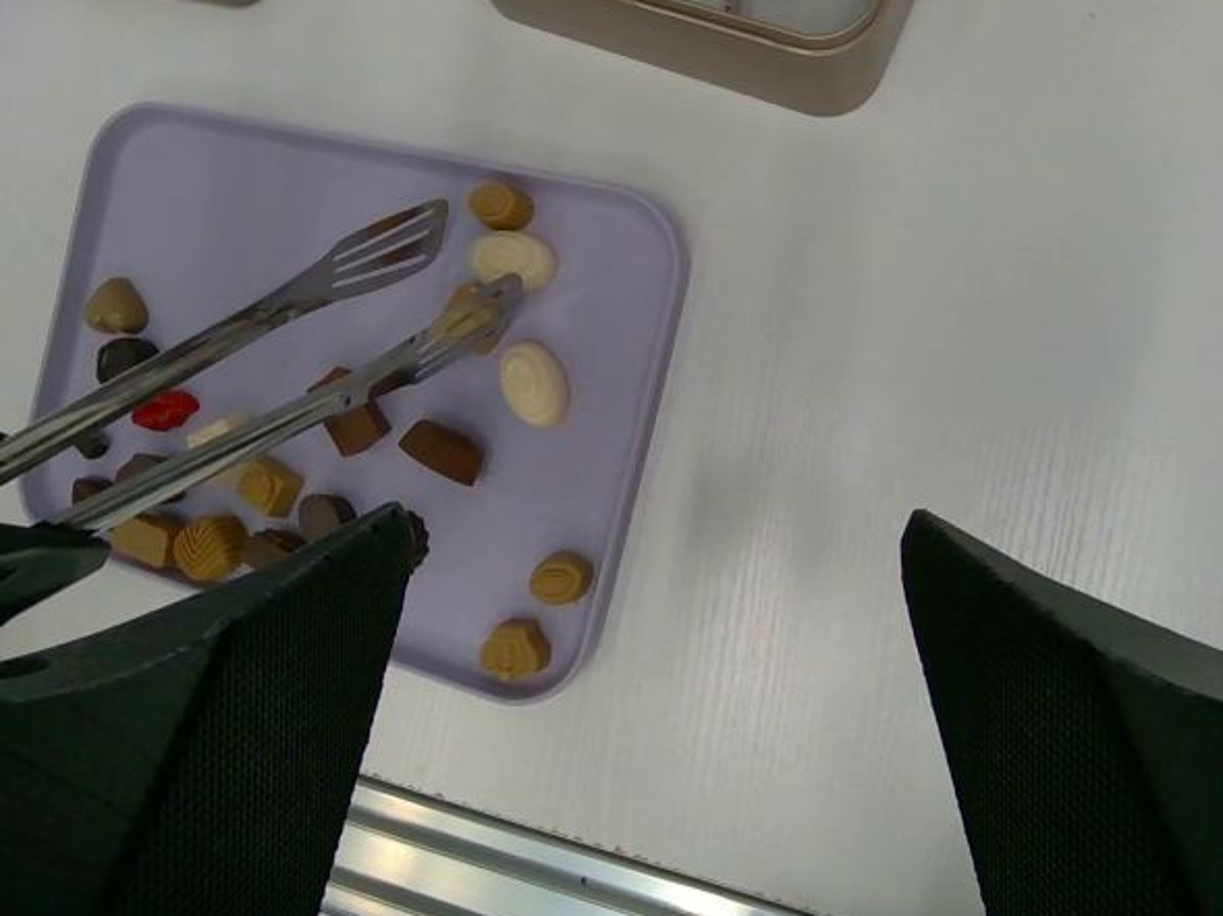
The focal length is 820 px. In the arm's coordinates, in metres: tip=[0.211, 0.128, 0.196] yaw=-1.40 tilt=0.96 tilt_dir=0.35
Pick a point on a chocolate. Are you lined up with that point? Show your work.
Chocolate: pixel (437, 447)
Where the gripper would land if it went straight down: (775, 500)
Gap right in the image ~ -0.138 m
Gap up in the image ~ 0.020 m
Image right, in the arm's axes = (cos(yaw), sin(yaw)) = (cos(-1.40), sin(-1.40)) = (0.170, -0.985)
Image up, in the arm's axes = (-sin(yaw), cos(yaw)) = (0.985, 0.170)
Move = gap right * image right + gap up * image up = -0.138 * (0.170, -0.985) + 0.020 * (0.985, 0.170) = (-0.004, 0.139) m
New position = tip + move = (0.211, 0.128) + (-0.004, 0.139) = (0.207, 0.267) m
Distance to move = sqrt((-0.004)**2 + 0.139**2) = 0.139 m
Lined up (within 0.02 m)? 0.139 >= 0.02, so no
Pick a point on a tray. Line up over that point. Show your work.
Tray: pixel (204, 208)
Where the gripper would land if it went straight down: (775, 500)
Gap right in the image ~ -0.276 m
Gap up in the image ~ 0.137 m
Image right, in the arm's axes = (cos(yaw), sin(yaw)) = (cos(-1.40), sin(-1.40)) = (0.170, -0.985)
Image up, in the arm's axes = (-sin(yaw), cos(yaw)) = (0.985, 0.170)
Move = gap right * image right + gap up * image up = -0.276 * (0.170, -0.985) + 0.137 * (0.985, 0.170) = (0.088, 0.295) m
New position = tip + move = (0.211, 0.128) + (0.088, 0.295) = (0.299, 0.423) m
Distance to move = sqrt(0.088**2 + 0.295**2) = 0.308 m
Lined up already (within 0.02 m)? 0.308 >= 0.02, so no
